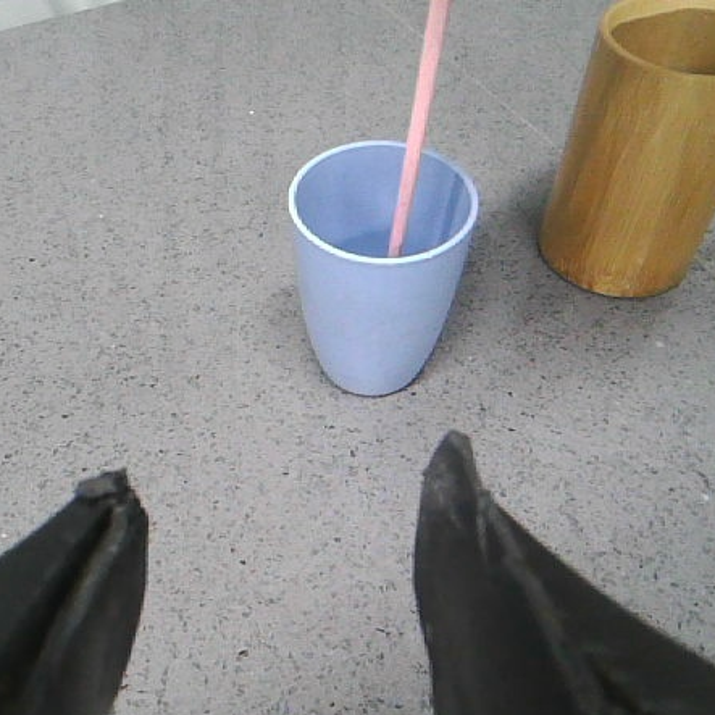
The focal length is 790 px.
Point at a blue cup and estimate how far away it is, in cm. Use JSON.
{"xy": [375, 307], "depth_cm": 32.4}
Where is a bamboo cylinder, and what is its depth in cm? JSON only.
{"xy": [646, 65], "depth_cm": 34.0}
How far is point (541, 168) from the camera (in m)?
0.503
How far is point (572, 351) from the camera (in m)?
0.406
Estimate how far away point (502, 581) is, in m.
0.091
